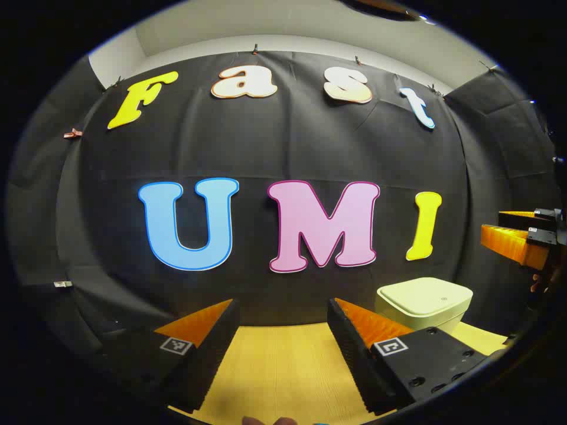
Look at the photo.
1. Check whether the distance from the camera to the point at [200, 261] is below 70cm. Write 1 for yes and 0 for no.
1
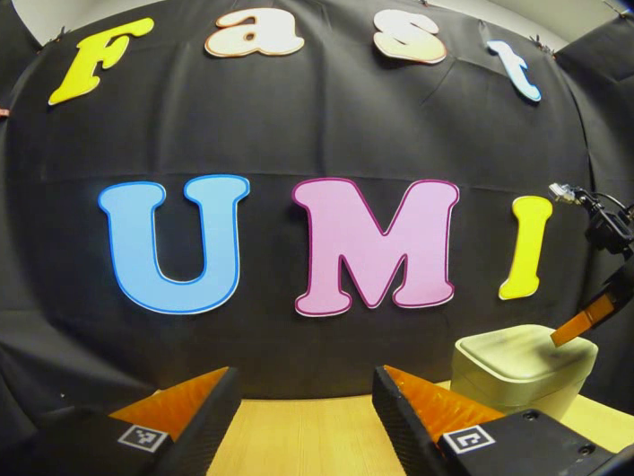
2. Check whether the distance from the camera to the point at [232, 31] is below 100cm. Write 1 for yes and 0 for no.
1
